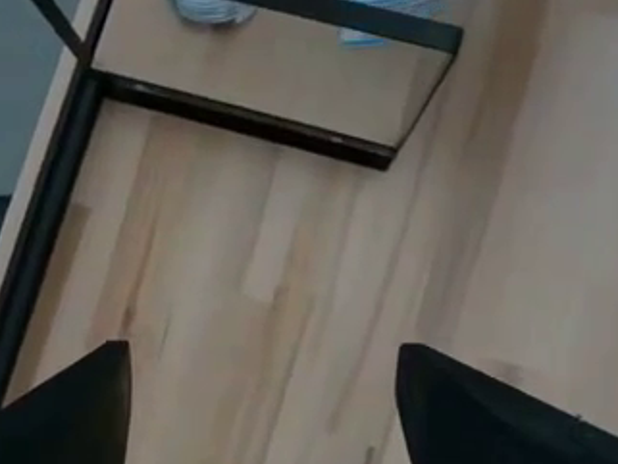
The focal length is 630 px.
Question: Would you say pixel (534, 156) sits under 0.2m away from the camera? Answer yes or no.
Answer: no

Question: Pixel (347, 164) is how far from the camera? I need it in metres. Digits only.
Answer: 0.427

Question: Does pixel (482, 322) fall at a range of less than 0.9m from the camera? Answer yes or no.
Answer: yes

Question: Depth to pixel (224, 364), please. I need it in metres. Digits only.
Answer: 0.401

